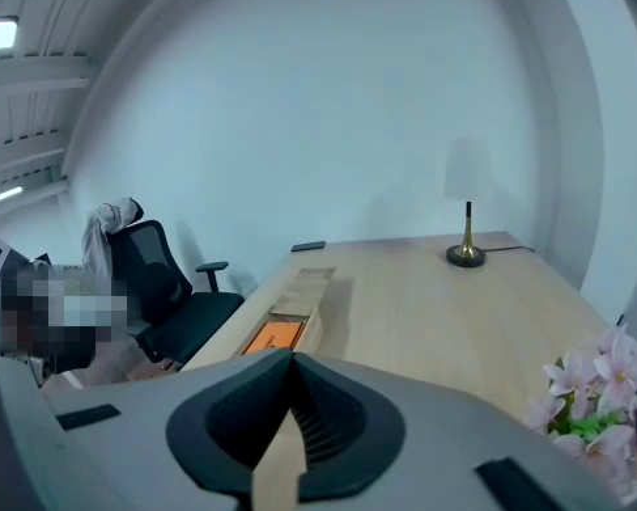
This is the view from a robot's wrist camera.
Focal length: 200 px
Work out how far the spot at (178,258) is from the camera's viewpoint. I need it in cm. Answer in JSON.
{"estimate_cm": 131.4}
Work out how far the spot at (289,287) is from the camera's viewpoint. I need it in cm. Answer in JSON.
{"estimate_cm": 50.5}
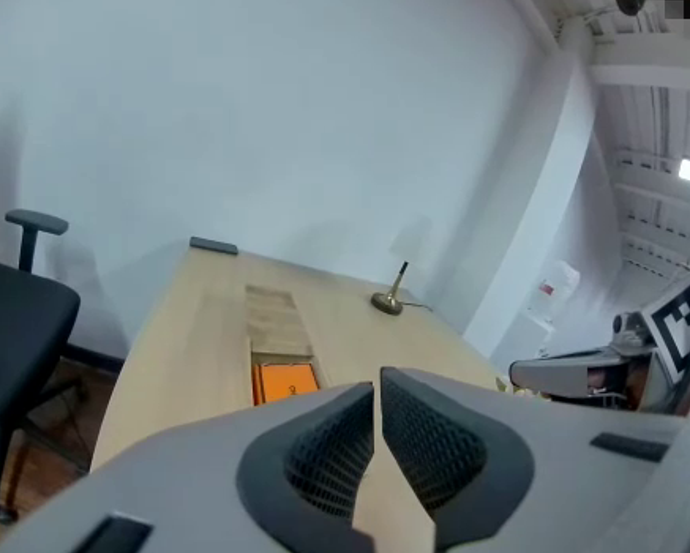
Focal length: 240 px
Work out how far the spot at (289,184) is from the camera's viewpoint. I need it in cm. Answer in JSON.
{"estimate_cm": 79.8}
Work out how far the spot at (220,351) is from the camera's viewpoint. I need it in cm. Answer in JSON.
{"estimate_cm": 40.0}
